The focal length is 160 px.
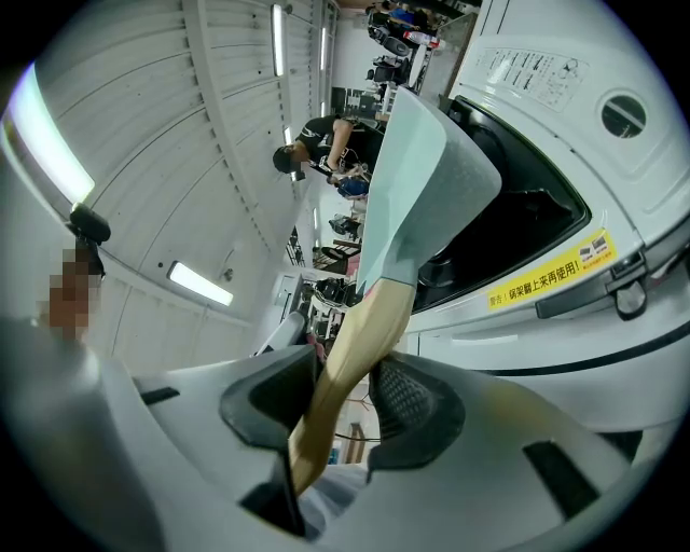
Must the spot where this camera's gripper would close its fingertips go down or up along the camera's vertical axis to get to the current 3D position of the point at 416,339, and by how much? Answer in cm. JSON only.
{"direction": "down", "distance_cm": 9.5}

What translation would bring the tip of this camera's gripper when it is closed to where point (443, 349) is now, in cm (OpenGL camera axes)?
(16.7, -7.6, -12.1)

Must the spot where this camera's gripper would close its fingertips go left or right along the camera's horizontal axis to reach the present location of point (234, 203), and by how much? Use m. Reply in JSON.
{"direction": "left", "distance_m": 1.840}

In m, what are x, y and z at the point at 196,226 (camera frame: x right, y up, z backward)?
(-1.955, 0.581, -1.663)

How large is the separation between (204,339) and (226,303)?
2.732 feet

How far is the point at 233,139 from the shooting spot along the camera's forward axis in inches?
61.79

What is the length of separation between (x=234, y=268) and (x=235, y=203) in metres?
1.19

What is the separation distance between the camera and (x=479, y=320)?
0.363ft

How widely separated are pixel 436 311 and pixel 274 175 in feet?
13.75

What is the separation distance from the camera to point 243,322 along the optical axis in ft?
9.65

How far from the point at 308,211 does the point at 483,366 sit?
5.13 metres

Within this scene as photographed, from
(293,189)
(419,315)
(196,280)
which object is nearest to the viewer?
(419,315)

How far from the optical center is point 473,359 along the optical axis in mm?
161

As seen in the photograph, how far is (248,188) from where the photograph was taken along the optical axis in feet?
7.47

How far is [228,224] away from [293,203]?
8.854 feet

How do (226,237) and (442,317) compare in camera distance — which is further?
(226,237)

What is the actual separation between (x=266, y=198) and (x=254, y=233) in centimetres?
82.5

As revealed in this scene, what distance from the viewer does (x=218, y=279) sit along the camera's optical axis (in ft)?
7.16

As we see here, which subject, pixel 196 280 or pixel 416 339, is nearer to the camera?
pixel 416 339

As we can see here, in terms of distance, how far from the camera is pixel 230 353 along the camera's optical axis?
2.81 meters

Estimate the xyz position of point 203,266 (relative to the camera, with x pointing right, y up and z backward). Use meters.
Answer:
(-2.068, 0.061, -1.928)

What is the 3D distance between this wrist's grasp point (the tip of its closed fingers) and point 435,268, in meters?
0.14

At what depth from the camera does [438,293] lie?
0.526 ft

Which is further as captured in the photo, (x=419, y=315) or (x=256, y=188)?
(x=256, y=188)

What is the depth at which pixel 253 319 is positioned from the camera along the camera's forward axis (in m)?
3.48

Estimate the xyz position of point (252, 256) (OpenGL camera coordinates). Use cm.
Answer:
(-202.2, 32.8, -327.4)

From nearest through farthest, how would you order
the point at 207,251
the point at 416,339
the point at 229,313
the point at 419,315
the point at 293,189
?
the point at 419,315 < the point at 416,339 < the point at 207,251 < the point at 229,313 < the point at 293,189
